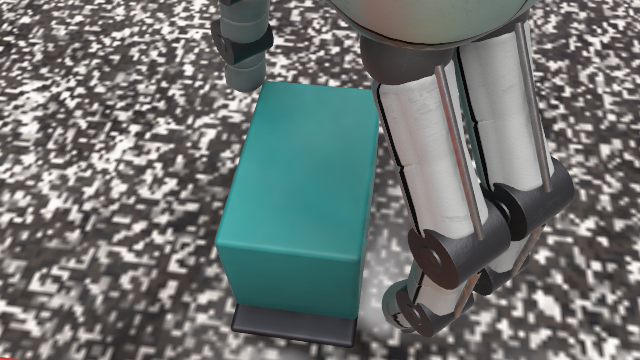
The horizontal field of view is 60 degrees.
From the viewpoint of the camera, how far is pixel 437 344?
0.22m

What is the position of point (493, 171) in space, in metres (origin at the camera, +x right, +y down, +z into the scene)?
(0.042, -0.002, 0.136)

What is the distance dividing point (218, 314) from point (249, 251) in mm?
53

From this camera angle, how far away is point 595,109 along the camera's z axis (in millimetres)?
287

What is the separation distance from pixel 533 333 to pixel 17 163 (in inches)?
9.90

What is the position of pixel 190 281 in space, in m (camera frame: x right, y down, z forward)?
(-0.055, 0.043, 0.236)

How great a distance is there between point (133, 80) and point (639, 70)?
0.28m

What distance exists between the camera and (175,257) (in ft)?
0.80

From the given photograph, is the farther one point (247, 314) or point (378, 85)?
point (247, 314)

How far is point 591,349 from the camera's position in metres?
0.21

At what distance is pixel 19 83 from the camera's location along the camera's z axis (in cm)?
31.3

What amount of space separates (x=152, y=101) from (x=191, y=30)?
0.06 meters

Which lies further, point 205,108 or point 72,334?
point 205,108

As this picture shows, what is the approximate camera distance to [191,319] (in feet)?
0.74

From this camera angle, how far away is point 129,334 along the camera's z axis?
223mm

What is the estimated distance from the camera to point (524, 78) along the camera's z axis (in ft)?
0.41

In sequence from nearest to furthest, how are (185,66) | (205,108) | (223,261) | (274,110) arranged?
(223,261), (274,110), (205,108), (185,66)

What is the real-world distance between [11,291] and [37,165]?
0.07m

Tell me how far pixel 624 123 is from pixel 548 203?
17.8 cm

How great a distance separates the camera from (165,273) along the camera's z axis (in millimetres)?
239

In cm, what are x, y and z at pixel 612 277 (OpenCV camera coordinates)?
(12.1, 4.0, 23.1)

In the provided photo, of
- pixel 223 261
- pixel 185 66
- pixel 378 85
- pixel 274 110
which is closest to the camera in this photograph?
pixel 378 85
